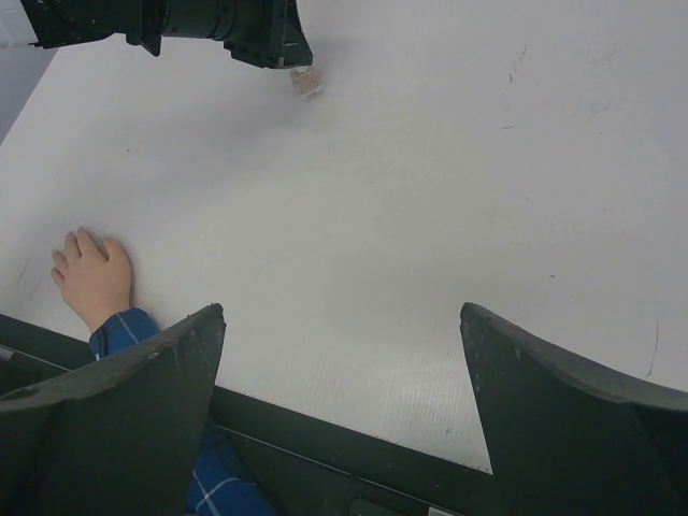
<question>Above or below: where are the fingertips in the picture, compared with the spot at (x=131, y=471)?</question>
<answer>above</answer>
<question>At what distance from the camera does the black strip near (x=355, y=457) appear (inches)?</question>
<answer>about 14.9 in</answer>
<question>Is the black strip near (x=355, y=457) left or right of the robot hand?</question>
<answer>right</answer>
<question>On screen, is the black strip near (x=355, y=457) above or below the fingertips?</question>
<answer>below</answer>
